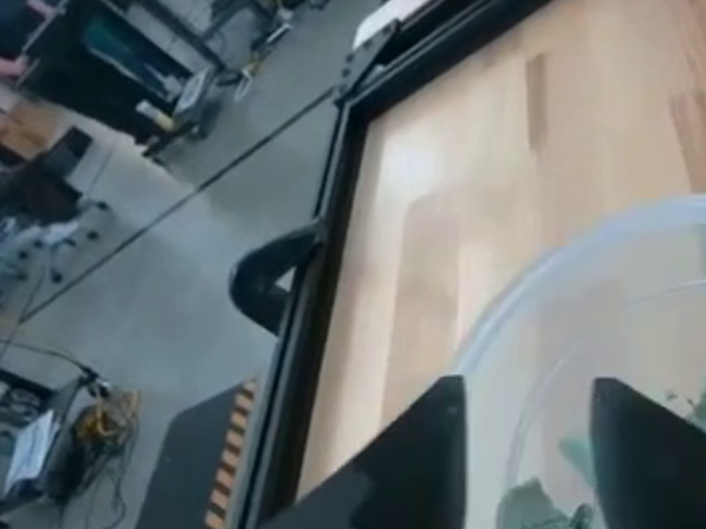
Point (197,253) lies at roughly 10.5 ft from the camera.
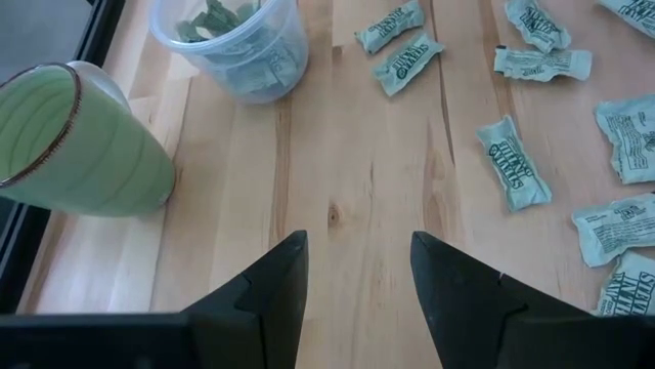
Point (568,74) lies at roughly 0.7 ft from the camera.
